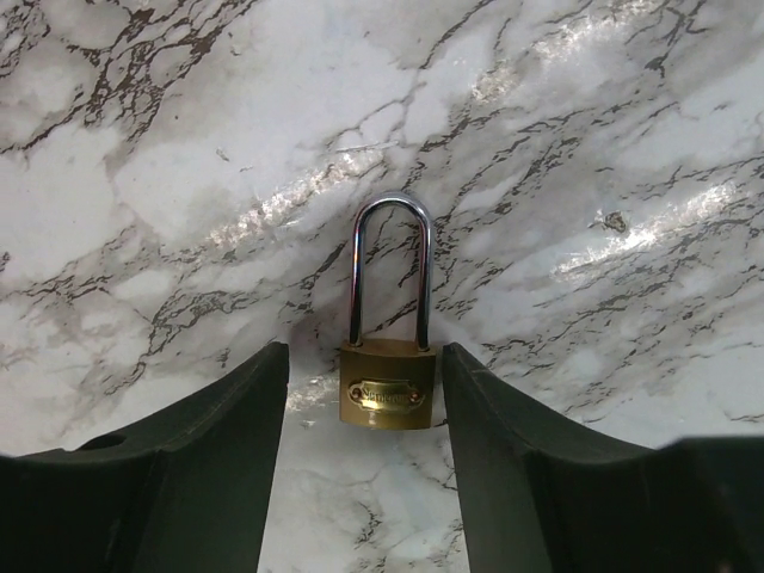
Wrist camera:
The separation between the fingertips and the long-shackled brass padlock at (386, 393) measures 15mm.
